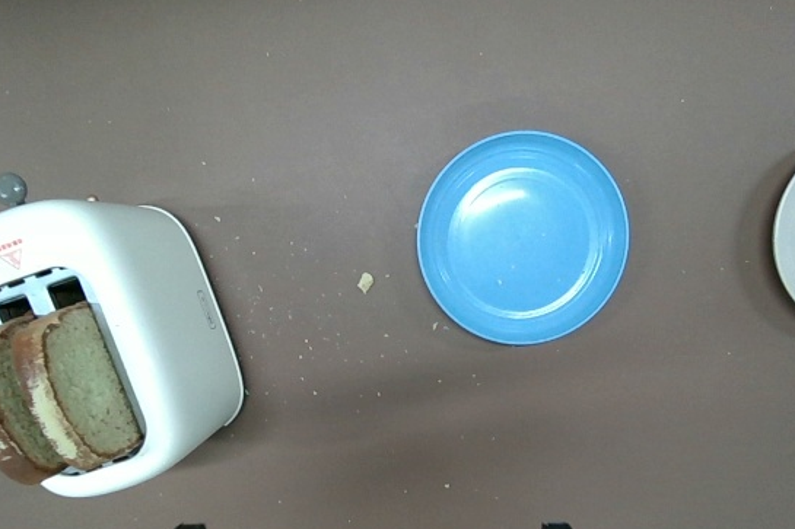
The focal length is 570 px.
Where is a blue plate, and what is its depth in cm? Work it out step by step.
Position in the image: (521, 229)
Edge pixels: (447, 313), (599, 161)
Apparent span = √((599 − 447)² + (313 − 161)²) = 215 px
Real span ≈ 19.6 cm
Depth = focal length × real span / apparent span = 570 × 19.6 / 215 = 52.0 cm
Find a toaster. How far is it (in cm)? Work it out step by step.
Position in the image: (43, 257)
Edge pixels: (35, 201), (168, 468)
Apparent span = √((168 − 35)² + (468 − 201)²) = 298 px
Real span ≈ 21.7 cm
Depth = focal length × real span / apparent span = 570 × 21.7 / 298 = 41.5 cm
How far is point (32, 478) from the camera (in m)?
0.369
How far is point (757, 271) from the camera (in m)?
0.547
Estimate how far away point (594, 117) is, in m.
0.533
